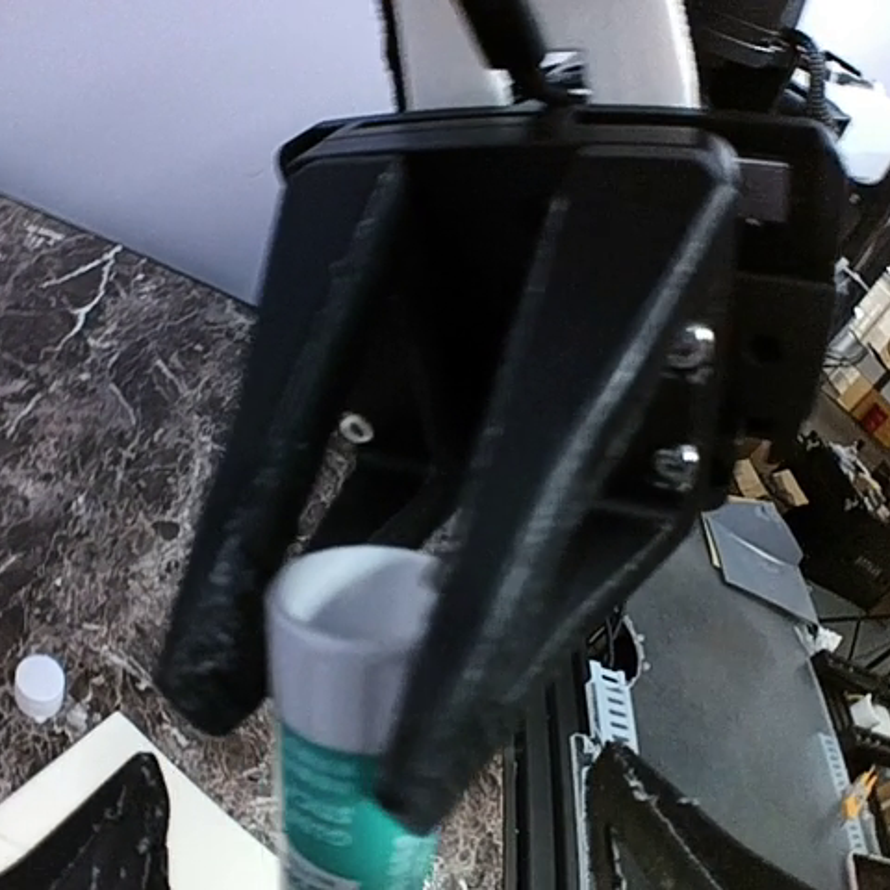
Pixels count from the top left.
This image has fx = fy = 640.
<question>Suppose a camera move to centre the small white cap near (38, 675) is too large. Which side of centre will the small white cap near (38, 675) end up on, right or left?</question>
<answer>Right.</answer>
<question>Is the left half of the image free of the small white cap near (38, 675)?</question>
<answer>No.</answer>
